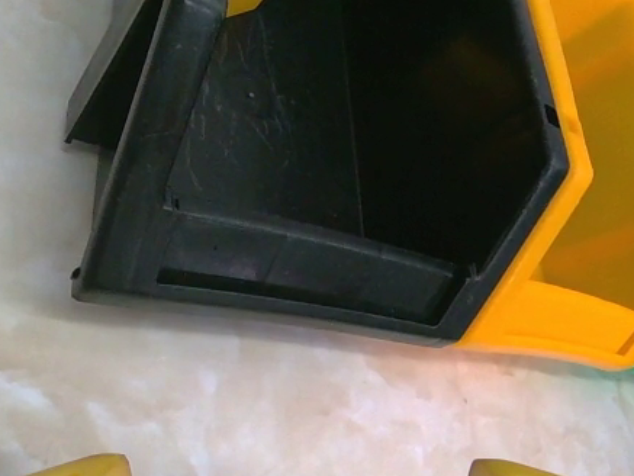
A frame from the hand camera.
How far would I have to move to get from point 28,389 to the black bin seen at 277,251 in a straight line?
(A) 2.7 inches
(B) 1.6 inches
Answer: A
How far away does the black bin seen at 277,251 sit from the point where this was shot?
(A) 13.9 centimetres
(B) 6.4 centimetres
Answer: A
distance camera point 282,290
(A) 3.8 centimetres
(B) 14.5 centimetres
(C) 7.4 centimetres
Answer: B
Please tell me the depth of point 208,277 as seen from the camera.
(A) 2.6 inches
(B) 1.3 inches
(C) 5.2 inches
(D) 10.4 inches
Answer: C
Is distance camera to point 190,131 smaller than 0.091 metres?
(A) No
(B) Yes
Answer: A
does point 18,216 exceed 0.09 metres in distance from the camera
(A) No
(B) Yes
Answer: B
